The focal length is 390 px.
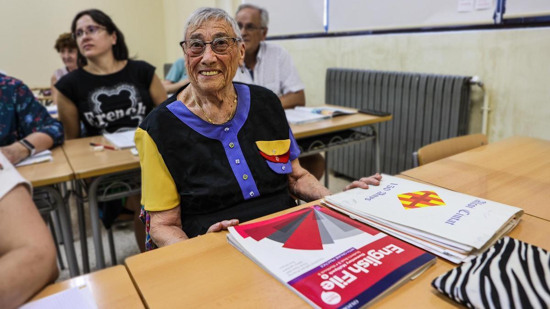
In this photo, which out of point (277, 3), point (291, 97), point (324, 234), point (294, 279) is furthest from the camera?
point (277, 3)

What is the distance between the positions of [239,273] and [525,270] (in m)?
0.51

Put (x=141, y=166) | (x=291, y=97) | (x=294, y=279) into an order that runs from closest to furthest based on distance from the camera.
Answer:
1. (x=294, y=279)
2. (x=141, y=166)
3. (x=291, y=97)

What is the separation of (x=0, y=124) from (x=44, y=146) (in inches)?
8.2

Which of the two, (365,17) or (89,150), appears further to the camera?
(365,17)

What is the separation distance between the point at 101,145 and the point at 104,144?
0.03m

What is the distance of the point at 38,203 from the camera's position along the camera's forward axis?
5.22ft

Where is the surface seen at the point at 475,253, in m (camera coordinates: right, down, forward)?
(0.40, 0.20, 0.78)

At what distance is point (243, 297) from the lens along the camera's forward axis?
68cm

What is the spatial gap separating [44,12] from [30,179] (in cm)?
457

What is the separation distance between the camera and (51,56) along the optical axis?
16.9 feet

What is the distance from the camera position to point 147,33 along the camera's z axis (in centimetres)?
568

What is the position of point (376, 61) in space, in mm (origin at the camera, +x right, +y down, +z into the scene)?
(804, -737, 3082)

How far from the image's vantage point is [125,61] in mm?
2355

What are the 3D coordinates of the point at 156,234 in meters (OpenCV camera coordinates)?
(-0.34, 0.23, 1.10)

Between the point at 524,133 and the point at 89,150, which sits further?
the point at 524,133

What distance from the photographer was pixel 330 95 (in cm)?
349

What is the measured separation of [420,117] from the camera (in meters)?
2.82

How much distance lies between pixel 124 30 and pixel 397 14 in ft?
13.4

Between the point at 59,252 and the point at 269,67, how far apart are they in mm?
1770

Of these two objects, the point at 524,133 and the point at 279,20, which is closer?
the point at 524,133

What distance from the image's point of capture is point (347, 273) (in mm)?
704

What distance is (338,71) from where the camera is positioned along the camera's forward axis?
3.33 m
